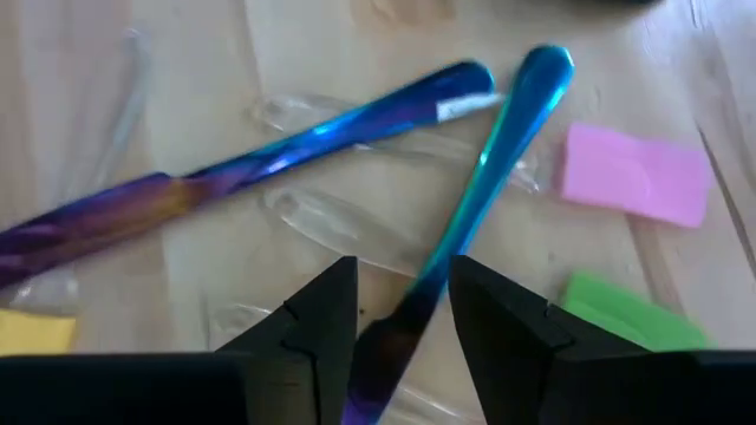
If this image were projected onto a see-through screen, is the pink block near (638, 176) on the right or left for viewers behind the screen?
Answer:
Left.
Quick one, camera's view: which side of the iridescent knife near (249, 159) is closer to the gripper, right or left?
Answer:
Right.
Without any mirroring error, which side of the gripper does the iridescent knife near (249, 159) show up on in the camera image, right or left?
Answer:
Left.
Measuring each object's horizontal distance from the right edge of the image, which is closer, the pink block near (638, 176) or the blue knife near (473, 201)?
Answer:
The pink block.
